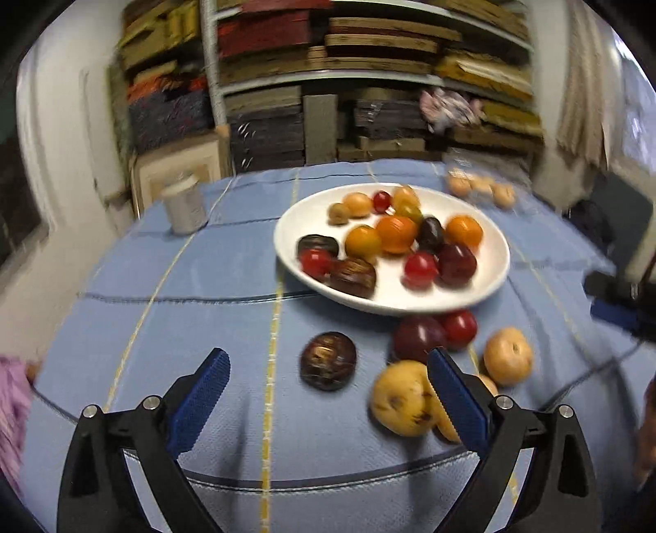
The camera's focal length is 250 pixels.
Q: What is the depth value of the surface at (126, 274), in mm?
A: 277 millimeters
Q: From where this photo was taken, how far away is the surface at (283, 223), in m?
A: 0.276 meters
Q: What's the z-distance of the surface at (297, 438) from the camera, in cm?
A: 13.8 centimeters
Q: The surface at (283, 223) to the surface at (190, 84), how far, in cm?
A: 150.6 centimeters
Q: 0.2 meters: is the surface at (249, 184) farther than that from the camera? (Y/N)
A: Y
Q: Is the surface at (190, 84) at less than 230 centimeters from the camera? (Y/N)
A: Y
